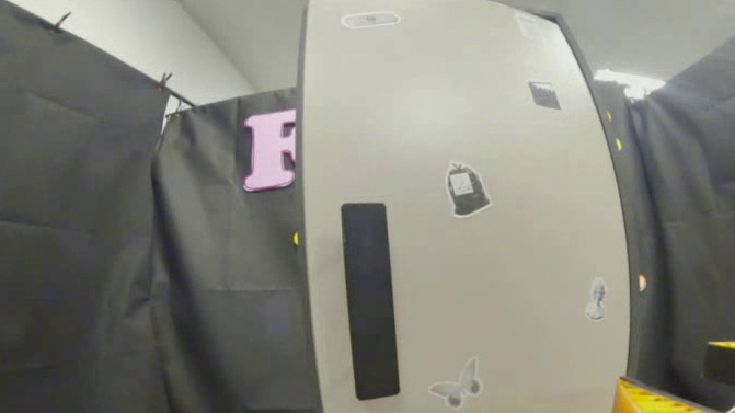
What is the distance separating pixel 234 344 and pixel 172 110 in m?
1.120

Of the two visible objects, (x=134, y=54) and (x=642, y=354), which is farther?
(x=134, y=54)

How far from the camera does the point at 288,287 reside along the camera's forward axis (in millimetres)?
947

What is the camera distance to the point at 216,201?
1.068 metres

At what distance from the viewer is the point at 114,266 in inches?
32.21

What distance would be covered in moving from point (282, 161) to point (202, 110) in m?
0.484

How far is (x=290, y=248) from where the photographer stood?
3.296 feet

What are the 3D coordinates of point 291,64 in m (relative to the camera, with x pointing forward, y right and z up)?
(2.636, -0.620, 1.348)

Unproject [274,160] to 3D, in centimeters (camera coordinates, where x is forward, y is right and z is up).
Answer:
(112.7, -30.8, 17.7)

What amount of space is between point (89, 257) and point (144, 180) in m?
0.394

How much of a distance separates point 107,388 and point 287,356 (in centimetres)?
54.6

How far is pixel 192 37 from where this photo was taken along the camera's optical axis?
1.932m

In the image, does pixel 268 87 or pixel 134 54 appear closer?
pixel 134 54

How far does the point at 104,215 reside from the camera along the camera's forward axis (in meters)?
0.830

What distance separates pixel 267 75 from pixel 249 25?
25.56 inches

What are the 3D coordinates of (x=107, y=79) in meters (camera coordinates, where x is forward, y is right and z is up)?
(0.880, -0.883, 0.527)

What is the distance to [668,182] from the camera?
0.917m

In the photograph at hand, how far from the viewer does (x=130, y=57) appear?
52.64 inches

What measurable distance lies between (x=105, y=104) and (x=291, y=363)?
1.108 meters

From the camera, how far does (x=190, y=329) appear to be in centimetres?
88.1

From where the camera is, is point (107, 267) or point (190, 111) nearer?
point (107, 267)

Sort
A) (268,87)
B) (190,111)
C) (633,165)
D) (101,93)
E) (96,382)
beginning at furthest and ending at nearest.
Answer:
(268,87) → (190,111) → (633,165) → (101,93) → (96,382)

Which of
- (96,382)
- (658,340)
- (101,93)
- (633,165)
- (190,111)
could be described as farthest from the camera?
(190,111)
